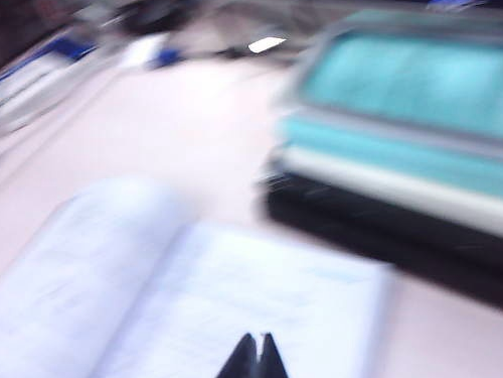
Question: The book located at (229, 313) - right of the hand or not?
A: Yes B: No
Answer: B: No

Question: How far in front of the tool tip does the book located at (229, 313) sit along the approach axis, ignoring sideways offset?
A: 0.260 metres B: 0.373 metres C: 0.181 metres D: 0.536 metres
Answer: C: 0.181 metres

